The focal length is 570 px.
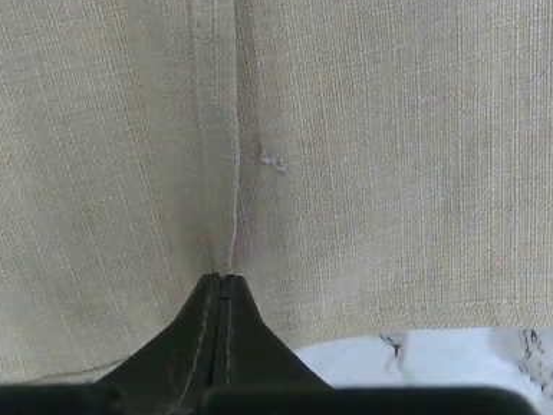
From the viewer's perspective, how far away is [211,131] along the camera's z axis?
0.473 feet

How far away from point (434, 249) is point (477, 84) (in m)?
0.05

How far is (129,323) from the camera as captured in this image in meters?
0.17

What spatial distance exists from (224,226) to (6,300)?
0.07 meters

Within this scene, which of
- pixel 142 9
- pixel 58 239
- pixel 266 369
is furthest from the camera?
pixel 58 239

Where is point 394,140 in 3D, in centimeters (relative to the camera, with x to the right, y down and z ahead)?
(3.2, -1.8, 15.4)

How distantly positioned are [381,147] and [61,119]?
84 millimetres

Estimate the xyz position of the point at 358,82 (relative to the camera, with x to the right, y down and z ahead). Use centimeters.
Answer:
(2.1, -3.2, 14.6)

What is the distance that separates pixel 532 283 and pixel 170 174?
117mm

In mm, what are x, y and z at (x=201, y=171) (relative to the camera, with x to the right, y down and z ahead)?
(-20, -9, 149)

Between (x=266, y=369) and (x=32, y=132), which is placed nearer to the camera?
(x=266, y=369)

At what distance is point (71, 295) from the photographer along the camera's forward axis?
15.9 centimetres

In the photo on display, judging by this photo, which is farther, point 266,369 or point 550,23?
point 550,23

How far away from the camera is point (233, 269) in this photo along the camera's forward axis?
0.16 metres

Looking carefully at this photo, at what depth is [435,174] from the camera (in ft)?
0.53

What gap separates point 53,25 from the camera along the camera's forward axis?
129 millimetres

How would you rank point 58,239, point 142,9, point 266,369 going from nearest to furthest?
1. point 266,369
2. point 142,9
3. point 58,239

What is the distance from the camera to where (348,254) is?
168mm

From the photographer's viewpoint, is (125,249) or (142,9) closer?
(142,9)

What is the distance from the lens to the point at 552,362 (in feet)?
0.65

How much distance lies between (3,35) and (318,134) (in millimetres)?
81

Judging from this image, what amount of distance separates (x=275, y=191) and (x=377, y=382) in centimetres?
8.0

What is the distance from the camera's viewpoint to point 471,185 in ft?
0.54
